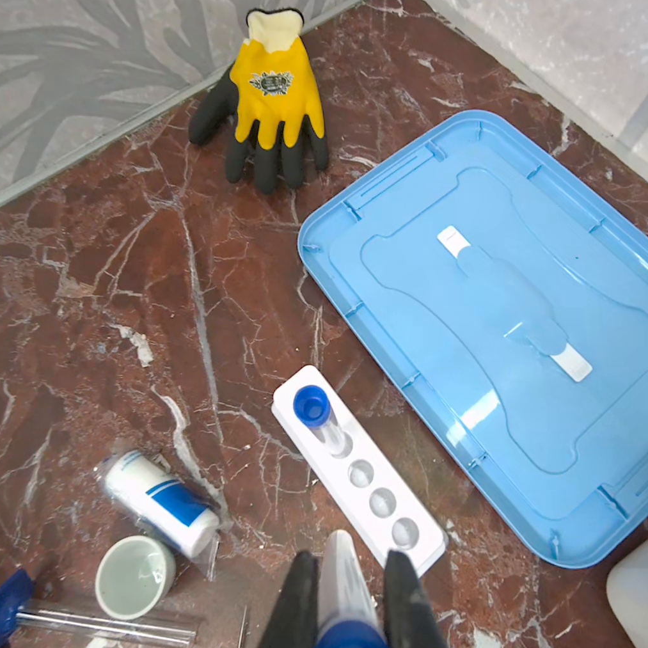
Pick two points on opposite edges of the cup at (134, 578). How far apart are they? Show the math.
Actual size ≈ 4.5 cm
Edge pixels: (106, 553), (158, 600)
Apparent size = √((158 - 106)² + (600 - 553)²) = 70 px
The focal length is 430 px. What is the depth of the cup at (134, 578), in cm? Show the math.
Distance = focal length · actual size / apparent size = 430 · 4.5 / 70 = 27.6 cm
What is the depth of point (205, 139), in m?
0.461
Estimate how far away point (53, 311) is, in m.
0.396
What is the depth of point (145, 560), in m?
0.288
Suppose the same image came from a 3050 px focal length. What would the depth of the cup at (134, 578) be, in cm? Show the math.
Distance = focal length · actual size / apparent size = 3050 · 4.5 / 70 = 196.1 cm
